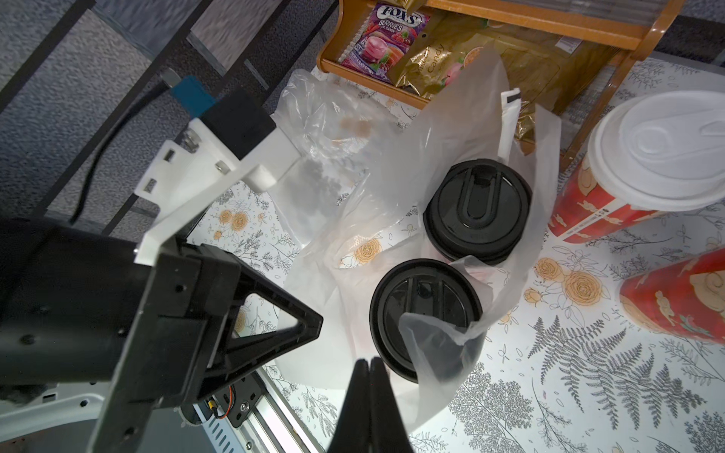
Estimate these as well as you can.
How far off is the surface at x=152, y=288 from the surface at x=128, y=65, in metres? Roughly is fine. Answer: Approximately 0.49 metres.
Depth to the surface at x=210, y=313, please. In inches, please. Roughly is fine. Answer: Roughly 5 inches.
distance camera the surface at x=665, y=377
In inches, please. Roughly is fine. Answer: About 11 inches.
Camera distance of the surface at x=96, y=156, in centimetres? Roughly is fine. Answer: 42 centimetres.
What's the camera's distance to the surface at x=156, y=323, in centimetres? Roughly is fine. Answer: It's 10 centimetres away.
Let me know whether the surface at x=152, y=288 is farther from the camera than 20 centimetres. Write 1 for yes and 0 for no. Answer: 0
